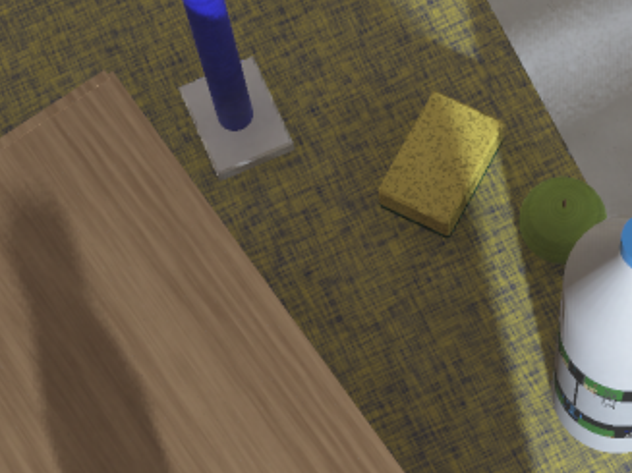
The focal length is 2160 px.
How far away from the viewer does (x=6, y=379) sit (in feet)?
3.896

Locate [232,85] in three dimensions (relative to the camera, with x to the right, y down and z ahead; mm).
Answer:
(-57, -103, 1479)

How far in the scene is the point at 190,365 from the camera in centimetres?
118.2

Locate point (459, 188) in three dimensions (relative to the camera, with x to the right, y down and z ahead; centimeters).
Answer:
(10.0, -3.4, 150.3)

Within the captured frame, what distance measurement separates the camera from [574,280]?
125.3 centimetres

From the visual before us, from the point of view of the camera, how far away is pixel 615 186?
2367mm

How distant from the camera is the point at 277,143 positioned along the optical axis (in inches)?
60.79

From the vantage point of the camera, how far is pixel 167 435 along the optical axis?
1.170 m

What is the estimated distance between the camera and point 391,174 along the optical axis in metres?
1.510

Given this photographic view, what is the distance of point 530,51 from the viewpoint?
2.430m

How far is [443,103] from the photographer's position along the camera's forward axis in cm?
152.6
